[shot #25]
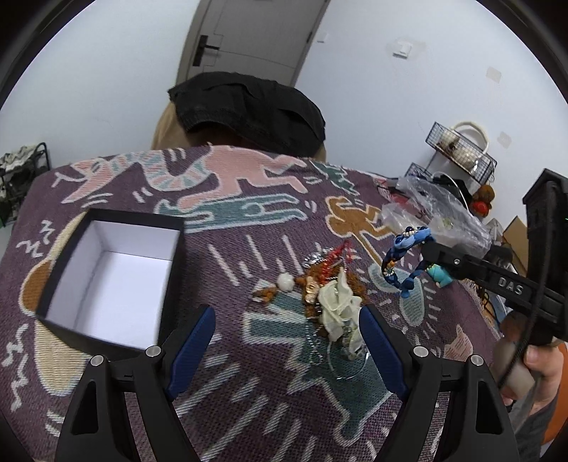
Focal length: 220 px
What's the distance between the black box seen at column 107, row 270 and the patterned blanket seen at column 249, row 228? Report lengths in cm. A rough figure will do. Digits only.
18

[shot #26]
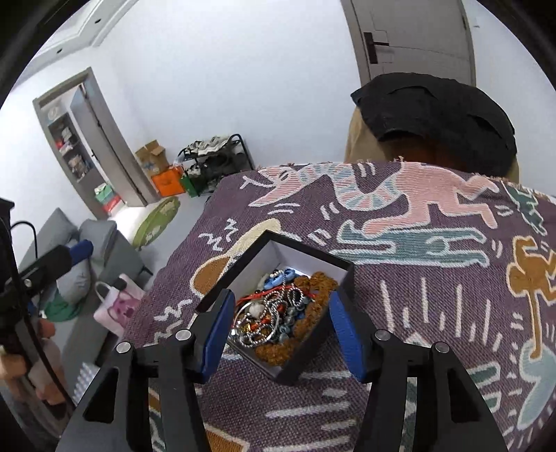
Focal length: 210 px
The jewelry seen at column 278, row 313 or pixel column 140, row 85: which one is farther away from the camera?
pixel column 140, row 85

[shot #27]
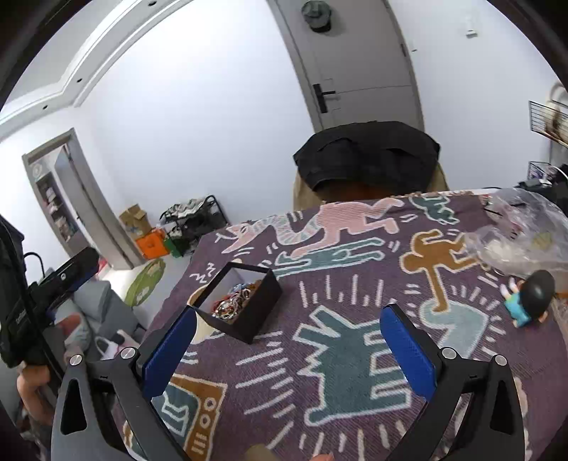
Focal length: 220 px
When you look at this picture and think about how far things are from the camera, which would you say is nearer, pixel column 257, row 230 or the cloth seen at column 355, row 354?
cloth seen at column 355, row 354

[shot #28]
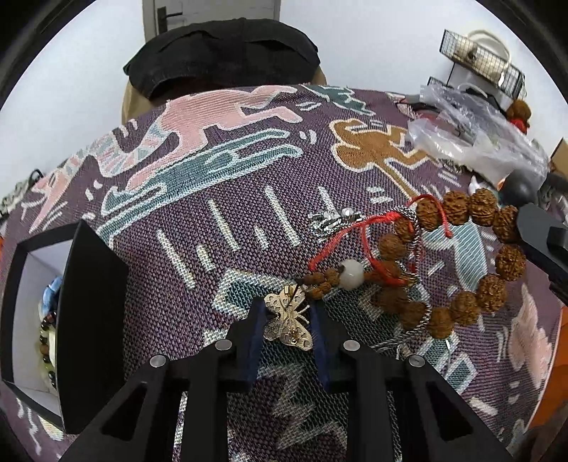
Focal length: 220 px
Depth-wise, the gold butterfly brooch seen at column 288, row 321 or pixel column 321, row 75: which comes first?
gold butterfly brooch seen at column 288, row 321

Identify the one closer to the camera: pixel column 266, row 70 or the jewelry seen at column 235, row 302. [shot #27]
jewelry seen at column 235, row 302

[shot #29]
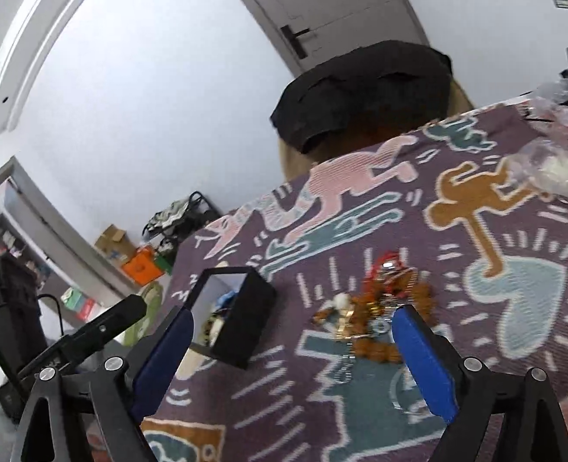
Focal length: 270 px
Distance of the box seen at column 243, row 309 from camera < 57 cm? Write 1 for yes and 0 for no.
1

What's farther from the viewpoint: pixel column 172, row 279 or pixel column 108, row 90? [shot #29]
pixel column 108, row 90

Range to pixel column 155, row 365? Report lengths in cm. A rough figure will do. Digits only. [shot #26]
6

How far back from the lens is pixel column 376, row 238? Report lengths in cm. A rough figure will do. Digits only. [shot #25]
35

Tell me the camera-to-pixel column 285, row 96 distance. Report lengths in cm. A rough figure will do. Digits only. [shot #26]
130

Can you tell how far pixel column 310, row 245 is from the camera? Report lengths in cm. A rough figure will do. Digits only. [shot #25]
29

